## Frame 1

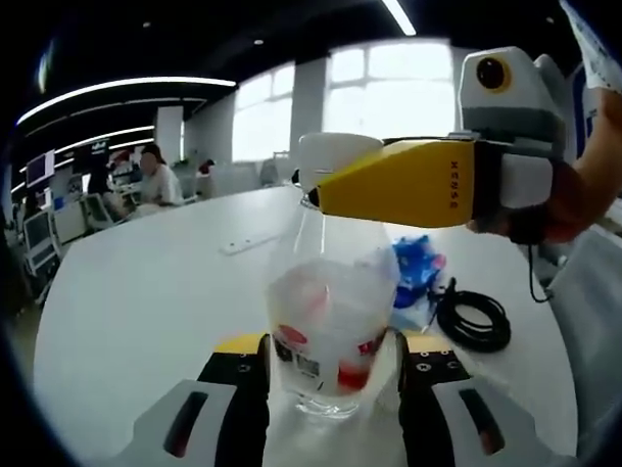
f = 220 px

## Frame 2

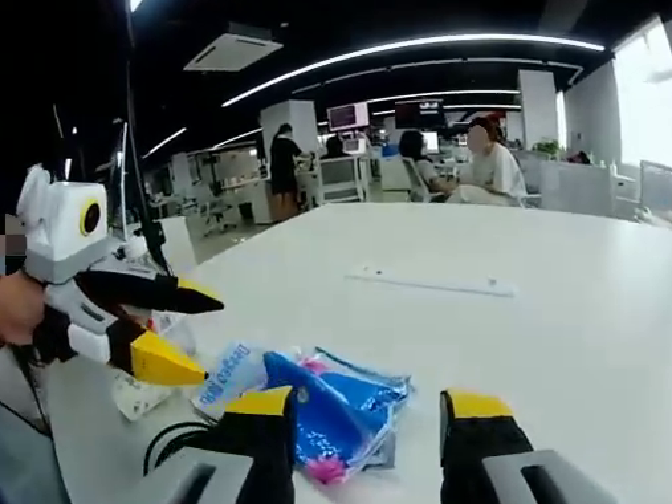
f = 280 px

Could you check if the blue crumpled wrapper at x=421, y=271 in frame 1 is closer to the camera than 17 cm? nope
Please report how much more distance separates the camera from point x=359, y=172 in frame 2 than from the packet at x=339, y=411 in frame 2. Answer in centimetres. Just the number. 292.8
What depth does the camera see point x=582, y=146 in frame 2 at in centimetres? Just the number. 328.5
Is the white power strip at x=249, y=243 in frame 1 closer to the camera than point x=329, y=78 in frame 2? yep
